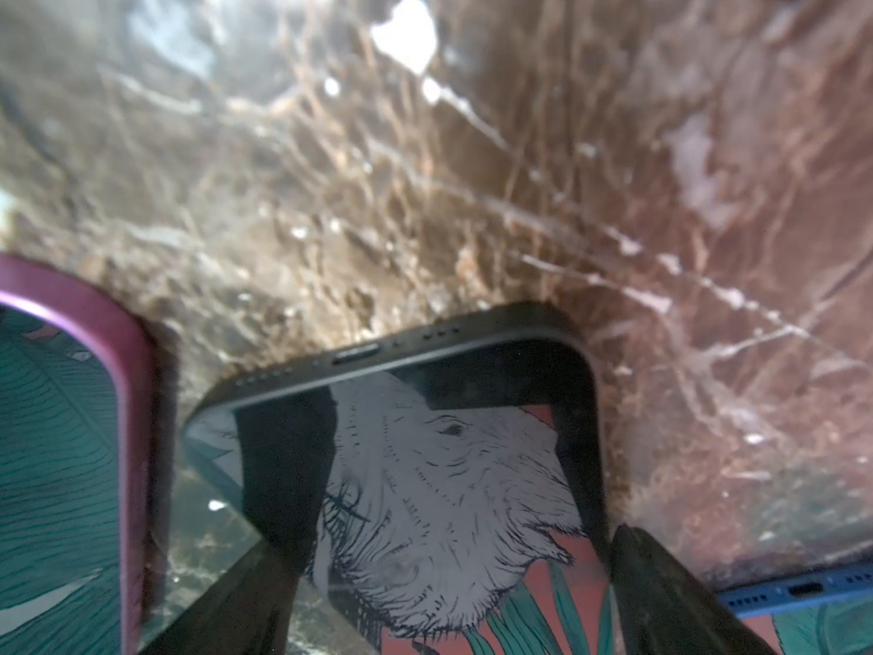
Q: Are my finger tips less than 64 mm off from the dark phone at (440, 449)? Reply YES or NO.
A: YES
